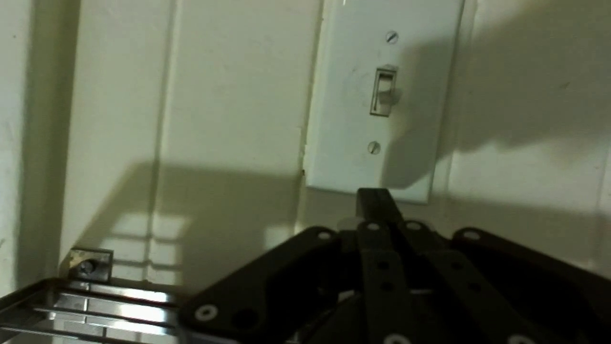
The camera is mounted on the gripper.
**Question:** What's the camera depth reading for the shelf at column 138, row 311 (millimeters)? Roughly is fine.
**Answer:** 202 millimeters.

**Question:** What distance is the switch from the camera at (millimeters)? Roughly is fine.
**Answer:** 193 millimeters.

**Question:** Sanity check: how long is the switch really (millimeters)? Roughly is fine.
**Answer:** 26 millimeters.

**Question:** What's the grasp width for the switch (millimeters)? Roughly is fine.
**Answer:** 13 millimeters.

